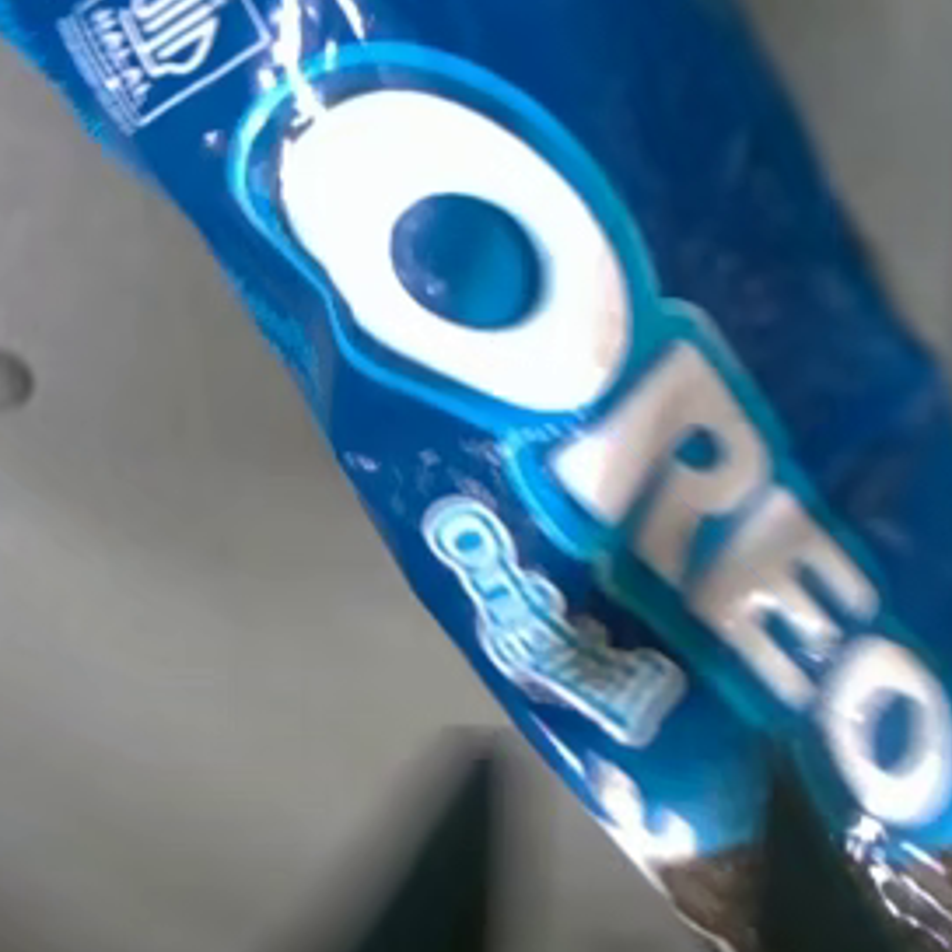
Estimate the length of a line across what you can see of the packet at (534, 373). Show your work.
Real size ≈ 4.5 cm
Endpoints: (369, 508), (806, 152)
Size in pixels = √((806 - 369)² + (508 - 152)²) = 564 px
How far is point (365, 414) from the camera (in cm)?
8.8
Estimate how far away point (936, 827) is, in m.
0.105
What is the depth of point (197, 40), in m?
0.074
